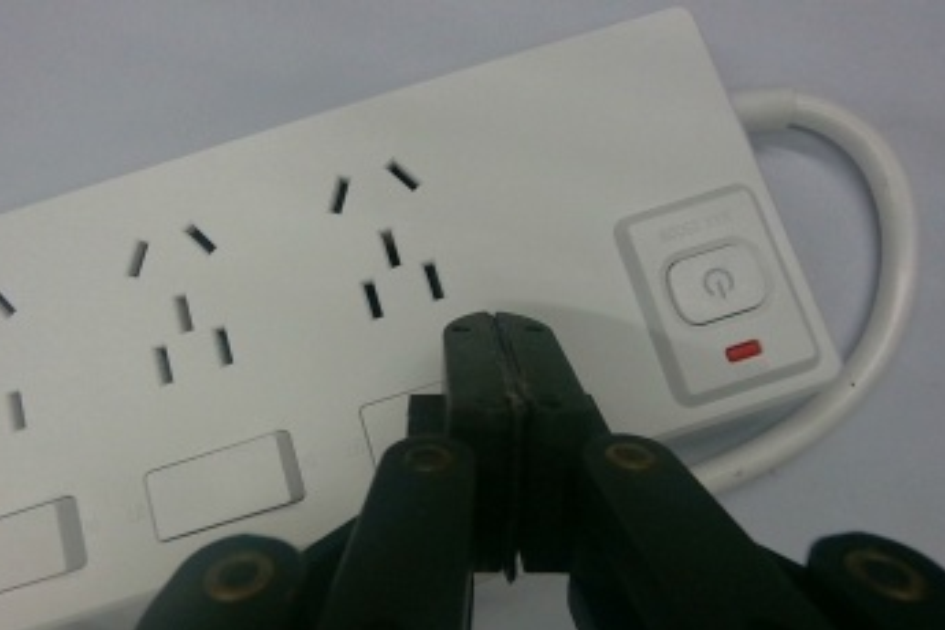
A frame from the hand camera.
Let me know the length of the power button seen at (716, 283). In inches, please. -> 0.7
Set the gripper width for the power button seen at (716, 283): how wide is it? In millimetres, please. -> 13
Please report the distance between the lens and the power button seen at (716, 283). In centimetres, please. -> 11.3
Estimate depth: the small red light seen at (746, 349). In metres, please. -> 0.111
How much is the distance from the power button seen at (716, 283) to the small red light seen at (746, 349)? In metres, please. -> 0.014
